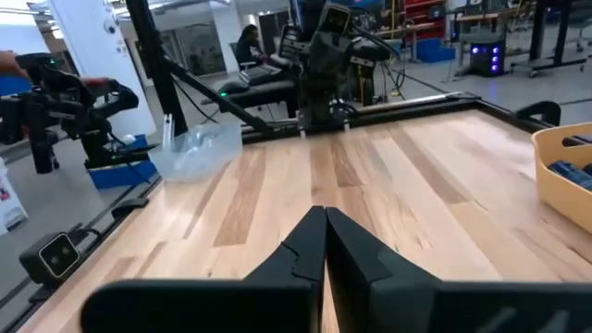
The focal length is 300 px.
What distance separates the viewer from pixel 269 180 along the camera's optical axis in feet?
1.803

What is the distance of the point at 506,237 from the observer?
0.321 meters

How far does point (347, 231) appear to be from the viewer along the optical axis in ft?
0.274

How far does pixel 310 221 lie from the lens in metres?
0.091

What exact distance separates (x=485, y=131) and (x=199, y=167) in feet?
1.853

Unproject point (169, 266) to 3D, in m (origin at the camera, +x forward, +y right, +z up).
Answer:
(0.374, -0.158, -0.124)

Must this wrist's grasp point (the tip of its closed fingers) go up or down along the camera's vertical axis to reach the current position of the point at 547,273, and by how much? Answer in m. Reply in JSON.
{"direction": "down", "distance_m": 0.078}

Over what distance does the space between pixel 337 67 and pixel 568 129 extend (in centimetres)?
32.7

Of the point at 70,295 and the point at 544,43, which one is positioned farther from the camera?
the point at 544,43

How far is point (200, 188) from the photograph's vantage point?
0.571 metres

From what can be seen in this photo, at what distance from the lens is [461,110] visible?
2.367ft

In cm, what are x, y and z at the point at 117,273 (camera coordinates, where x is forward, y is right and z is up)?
(37.8, -22.6, -13.4)

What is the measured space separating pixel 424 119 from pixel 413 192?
340 millimetres

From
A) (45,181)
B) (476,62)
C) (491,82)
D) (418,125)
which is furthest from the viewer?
(476,62)

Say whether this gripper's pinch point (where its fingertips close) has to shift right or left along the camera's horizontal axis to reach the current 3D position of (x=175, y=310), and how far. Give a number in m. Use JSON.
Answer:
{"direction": "left", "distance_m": 0.025}

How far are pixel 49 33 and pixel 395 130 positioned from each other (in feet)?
18.076

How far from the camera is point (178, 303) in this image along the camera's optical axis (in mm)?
36

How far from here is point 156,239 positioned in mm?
437

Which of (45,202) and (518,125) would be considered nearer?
(518,125)

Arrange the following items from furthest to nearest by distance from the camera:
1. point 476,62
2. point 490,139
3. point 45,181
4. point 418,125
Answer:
point 476,62
point 45,181
point 418,125
point 490,139

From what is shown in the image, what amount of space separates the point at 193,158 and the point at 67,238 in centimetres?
24.7

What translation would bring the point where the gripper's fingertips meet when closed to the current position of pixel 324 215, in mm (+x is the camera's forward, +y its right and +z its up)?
(-11, -2, 3)

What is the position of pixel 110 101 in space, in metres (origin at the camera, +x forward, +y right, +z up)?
(0.870, -0.542, 0.194)

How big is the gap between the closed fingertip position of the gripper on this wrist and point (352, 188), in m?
0.372

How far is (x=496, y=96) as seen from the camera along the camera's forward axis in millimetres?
3508

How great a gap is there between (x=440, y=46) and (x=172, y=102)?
558.9 centimetres

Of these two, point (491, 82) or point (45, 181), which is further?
point (491, 82)
